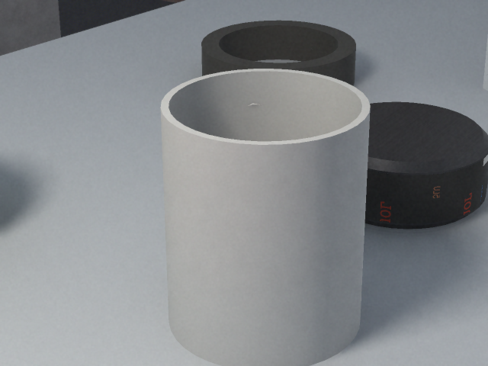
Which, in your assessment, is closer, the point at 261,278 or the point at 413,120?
the point at 261,278

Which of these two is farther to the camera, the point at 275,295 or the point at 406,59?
the point at 406,59

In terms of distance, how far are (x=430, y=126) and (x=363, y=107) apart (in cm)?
14.6

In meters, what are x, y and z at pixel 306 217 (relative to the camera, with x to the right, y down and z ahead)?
(0.022, 0.012, 0.404)

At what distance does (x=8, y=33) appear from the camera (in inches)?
89.64

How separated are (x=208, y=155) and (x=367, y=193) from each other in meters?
0.15

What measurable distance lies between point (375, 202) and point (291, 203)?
0.446 ft

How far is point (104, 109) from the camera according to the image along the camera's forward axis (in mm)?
677

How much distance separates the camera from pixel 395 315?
18.33 inches

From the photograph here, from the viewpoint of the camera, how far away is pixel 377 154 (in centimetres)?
52.8

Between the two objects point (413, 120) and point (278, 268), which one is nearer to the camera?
point (278, 268)

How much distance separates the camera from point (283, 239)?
15.98 inches

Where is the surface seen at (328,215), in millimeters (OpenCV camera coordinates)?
(31, 12, 409)

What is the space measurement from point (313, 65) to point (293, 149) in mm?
292

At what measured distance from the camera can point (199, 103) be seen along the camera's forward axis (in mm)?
452

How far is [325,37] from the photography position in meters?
0.73

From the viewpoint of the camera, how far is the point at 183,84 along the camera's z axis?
444mm

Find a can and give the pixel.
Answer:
(423, 165)
